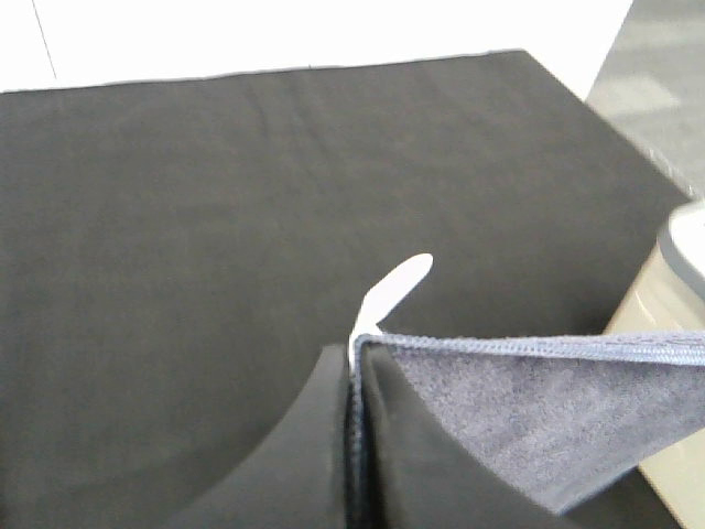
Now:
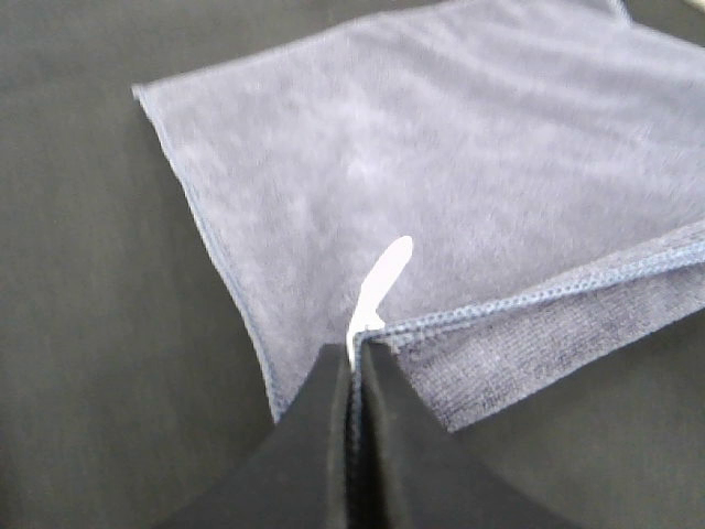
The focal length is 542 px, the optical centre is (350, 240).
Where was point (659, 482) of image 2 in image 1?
out of view
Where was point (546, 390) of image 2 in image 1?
out of view
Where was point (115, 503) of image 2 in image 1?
out of view
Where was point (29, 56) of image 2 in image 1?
[111, 452]
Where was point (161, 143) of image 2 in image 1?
out of view
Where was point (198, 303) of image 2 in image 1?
out of view
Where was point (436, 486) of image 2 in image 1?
on the gripper
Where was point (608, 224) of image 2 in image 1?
out of view
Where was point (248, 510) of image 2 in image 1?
on the gripper
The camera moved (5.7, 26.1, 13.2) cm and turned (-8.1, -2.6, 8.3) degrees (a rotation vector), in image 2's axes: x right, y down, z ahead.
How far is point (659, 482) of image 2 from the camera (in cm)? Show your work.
Same point in image 1: out of view, so can't triangulate
Estimated depth ≈ 20.4 cm
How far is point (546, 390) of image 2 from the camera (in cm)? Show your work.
Same point in image 1: out of view, so can't triangulate
Estimated depth ≈ 22.5 cm
